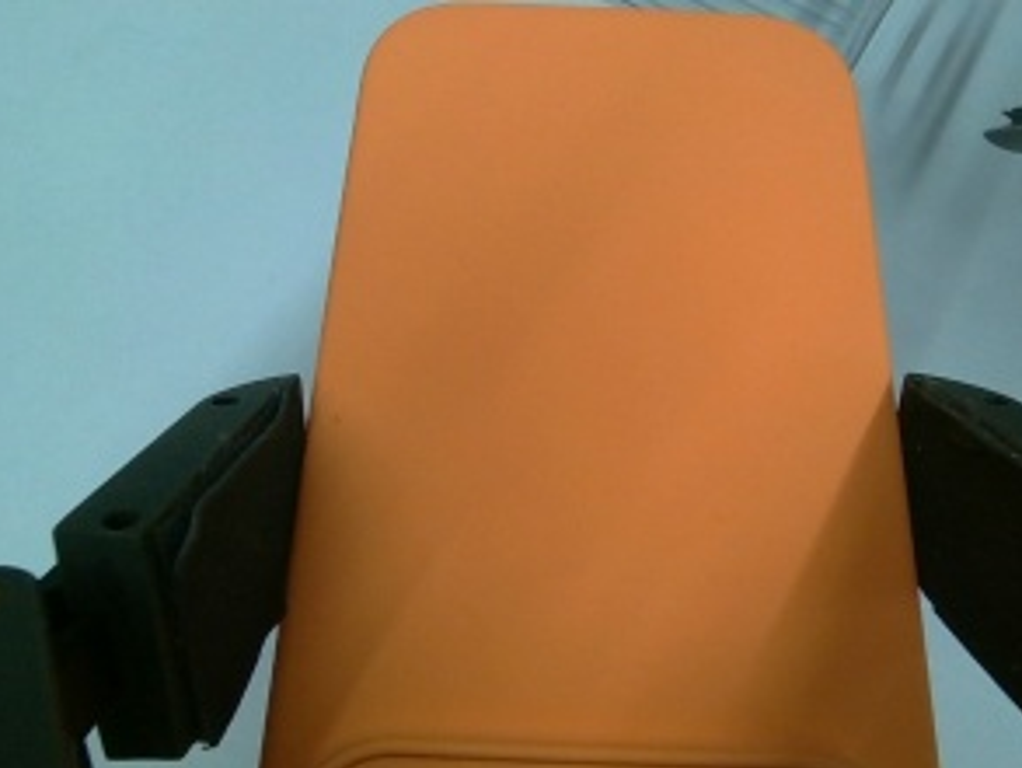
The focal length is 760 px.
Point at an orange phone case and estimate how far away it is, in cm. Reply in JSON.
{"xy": [598, 637], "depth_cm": 8.0}
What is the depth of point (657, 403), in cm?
8.9
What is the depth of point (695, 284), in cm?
9.3
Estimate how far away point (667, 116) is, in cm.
10.2
